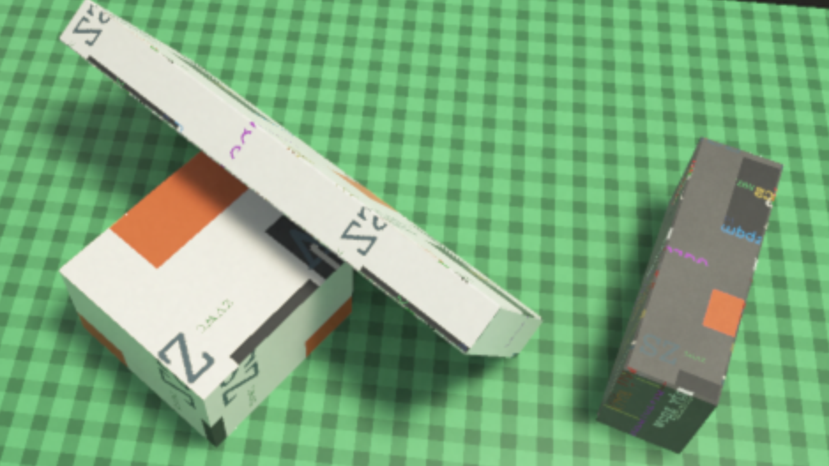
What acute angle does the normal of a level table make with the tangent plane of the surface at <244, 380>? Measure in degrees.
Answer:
0
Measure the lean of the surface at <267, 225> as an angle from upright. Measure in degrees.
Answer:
90
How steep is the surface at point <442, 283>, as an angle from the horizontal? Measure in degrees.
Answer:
31
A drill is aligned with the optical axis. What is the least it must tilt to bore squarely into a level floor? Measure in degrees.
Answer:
32
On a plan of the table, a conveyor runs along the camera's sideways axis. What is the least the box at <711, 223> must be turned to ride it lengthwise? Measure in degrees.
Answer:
68
